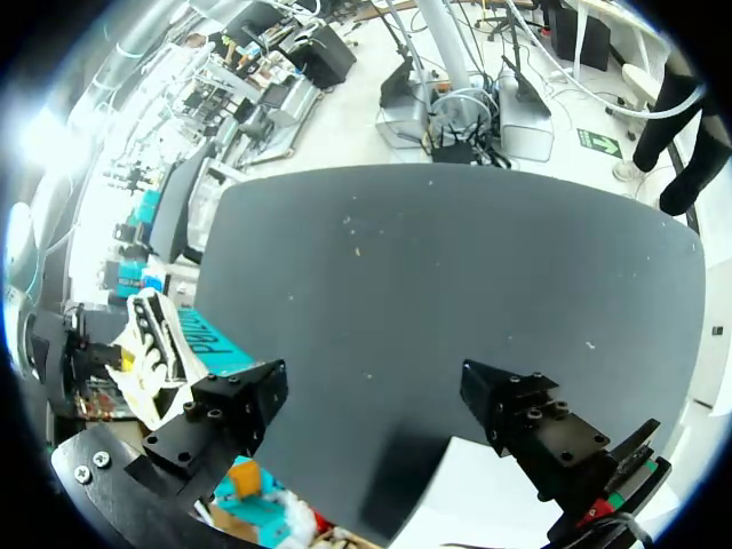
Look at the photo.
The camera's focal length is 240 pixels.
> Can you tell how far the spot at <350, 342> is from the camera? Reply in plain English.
Estimated at 0.341 meters.
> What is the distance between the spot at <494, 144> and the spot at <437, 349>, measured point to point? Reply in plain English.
1.018 meters or so.
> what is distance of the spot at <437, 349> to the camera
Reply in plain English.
Maybe 0.282 meters.
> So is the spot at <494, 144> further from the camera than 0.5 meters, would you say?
yes
